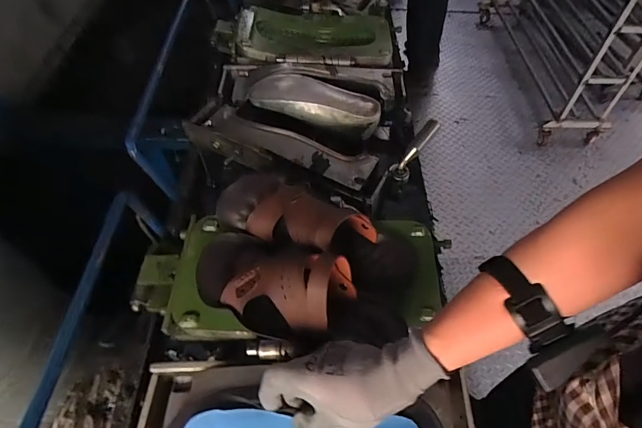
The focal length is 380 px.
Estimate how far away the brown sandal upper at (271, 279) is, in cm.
47.1
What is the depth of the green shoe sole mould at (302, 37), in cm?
89.5
